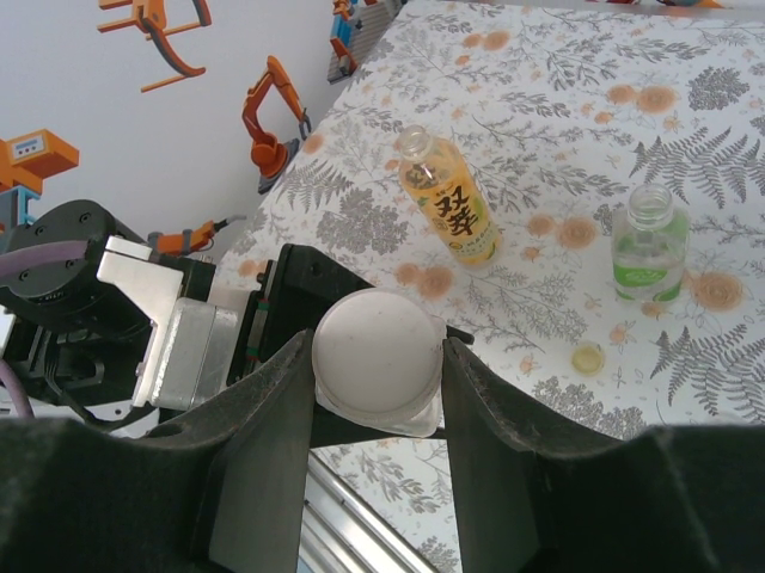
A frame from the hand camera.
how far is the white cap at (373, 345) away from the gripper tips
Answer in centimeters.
around 1.2cm
